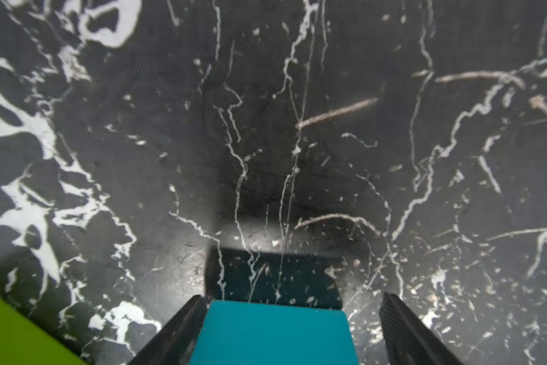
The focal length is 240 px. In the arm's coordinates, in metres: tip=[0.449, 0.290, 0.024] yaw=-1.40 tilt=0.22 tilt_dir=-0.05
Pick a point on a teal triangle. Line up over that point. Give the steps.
Teal triangle: at (274, 342)
Where the gripper would land: (299, 306)
Gap right in the picture ≈ -0.009 m
Gap up in the picture ≈ -0.004 m
Picture right, in the arm's axes = (cos(yaw), sin(yaw)) = (cos(-1.40), sin(-1.40)) = (0.170, -0.985)
Picture up, in the arm's axes = (-sin(yaw), cos(yaw)) = (0.985, 0.170)
Move = gap right × picture right + gap up × picture up = -0.009 × (0.170, -0.985) + (-0.004) × (0.985, 0.170) = (-0.005, 0.008) m
Goal = tip + move = (0.449, 0.290) + (-0.005, 0.008) = (0.444, 0.298) m
Length of the move = √((-0.005)² + 0.008²) = 0.009 m
Lined up already (within 0.02 m)? 0.009 < 0.02, so yes
